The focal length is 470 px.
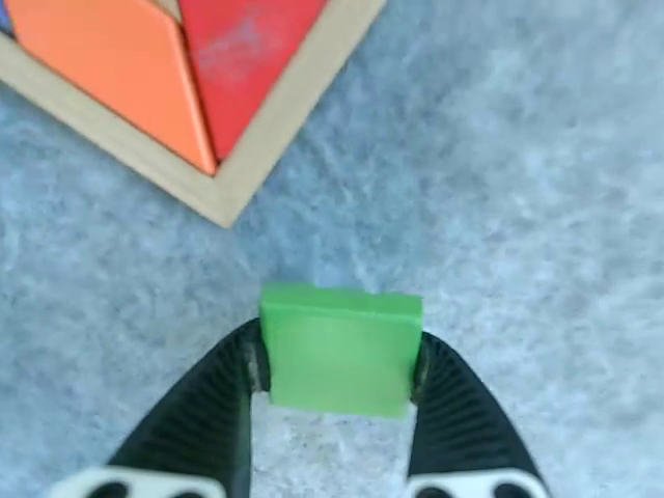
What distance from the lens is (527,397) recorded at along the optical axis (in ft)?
0.498

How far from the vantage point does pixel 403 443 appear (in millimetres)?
160

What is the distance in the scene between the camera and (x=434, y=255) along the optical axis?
13.3 cm

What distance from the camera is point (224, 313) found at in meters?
0.141

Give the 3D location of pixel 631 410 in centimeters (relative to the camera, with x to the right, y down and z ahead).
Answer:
(9.4, 5.3, 15.3)

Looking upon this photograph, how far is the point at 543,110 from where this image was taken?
11.7 cm

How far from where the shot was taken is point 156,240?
132 mm

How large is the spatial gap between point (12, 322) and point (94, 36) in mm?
92

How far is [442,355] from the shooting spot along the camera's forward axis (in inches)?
4.44

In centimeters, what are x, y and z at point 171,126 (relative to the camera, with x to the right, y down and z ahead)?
(-4.0, -2.9, 10.9)

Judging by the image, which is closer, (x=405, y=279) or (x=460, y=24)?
(x=460, y=24)

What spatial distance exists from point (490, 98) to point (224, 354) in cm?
8.9

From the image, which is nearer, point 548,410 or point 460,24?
point 460,24

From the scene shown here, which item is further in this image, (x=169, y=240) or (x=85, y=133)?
(x=169, y=240)

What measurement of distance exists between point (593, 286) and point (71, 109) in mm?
145

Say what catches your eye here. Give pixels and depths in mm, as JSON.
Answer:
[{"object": "wooden tray", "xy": [281, 115], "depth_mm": 110}]

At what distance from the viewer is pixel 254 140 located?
112 millimetres

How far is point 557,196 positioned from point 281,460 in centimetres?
12.3
